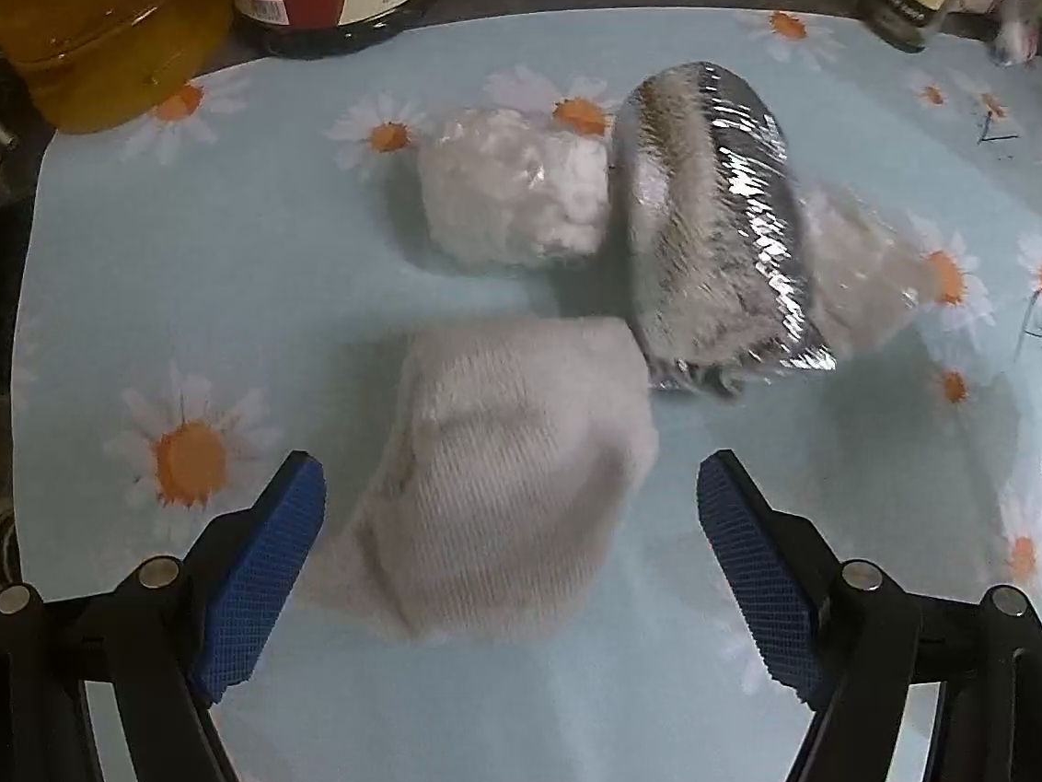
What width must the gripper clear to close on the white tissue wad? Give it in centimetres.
5.7 cm
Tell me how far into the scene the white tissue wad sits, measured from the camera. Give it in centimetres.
11.5 cm
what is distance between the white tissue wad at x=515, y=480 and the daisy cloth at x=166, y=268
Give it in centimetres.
14.9 cm
